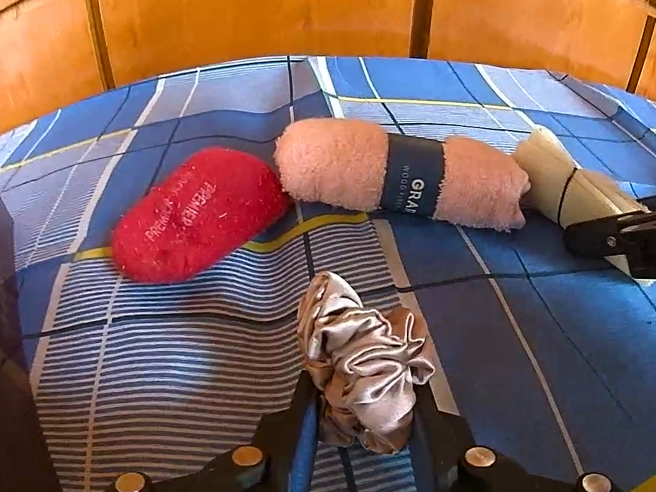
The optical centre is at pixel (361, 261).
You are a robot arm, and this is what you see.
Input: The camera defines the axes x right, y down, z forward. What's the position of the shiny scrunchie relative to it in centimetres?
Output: [0.0, 2.1, 9.7]
